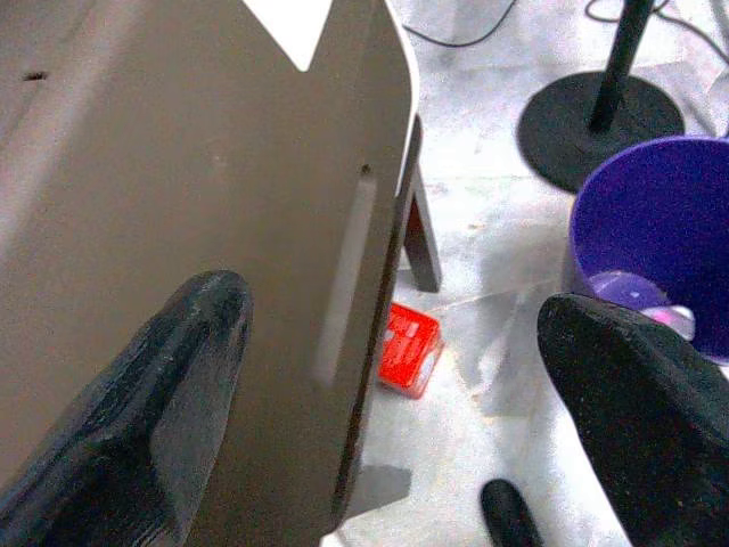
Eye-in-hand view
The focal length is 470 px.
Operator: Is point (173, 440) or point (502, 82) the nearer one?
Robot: point (173, 440)
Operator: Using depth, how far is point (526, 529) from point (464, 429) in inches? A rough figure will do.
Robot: 6
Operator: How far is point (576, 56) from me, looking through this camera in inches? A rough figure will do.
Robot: 37
